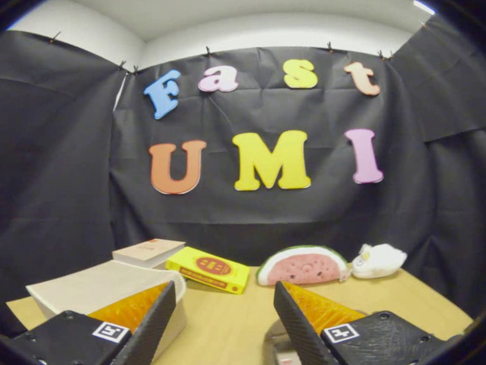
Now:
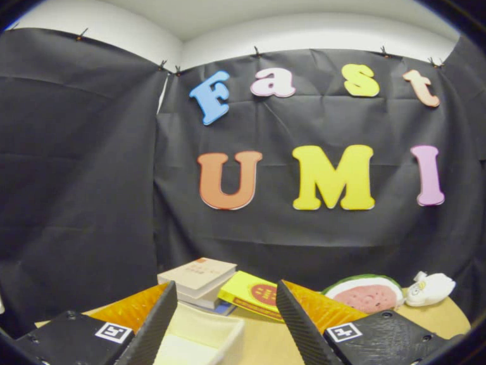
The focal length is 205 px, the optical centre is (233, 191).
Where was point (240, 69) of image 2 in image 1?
[190, 67]
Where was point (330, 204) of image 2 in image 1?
[268, 184]
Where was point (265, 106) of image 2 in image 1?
[210, 100]
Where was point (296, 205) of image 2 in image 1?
[237, 187]
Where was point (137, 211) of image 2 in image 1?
[94, 201]
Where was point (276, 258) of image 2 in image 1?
[222, 237]
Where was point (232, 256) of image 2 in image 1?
[182, 236]
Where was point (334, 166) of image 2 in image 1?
[270, 150]
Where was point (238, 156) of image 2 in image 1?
[184, 145]
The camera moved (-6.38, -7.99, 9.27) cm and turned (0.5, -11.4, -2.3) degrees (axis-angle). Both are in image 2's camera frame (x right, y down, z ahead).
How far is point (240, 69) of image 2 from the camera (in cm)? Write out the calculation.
In image 1: (190, 67)
Lens distortion: too large to triangulate
Depth ≈ 104.1 cm
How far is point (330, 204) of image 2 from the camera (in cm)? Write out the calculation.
In image 1: (268, 184)
Lens distortion: too large to triangulate
Depth ≈ 78.2 cm
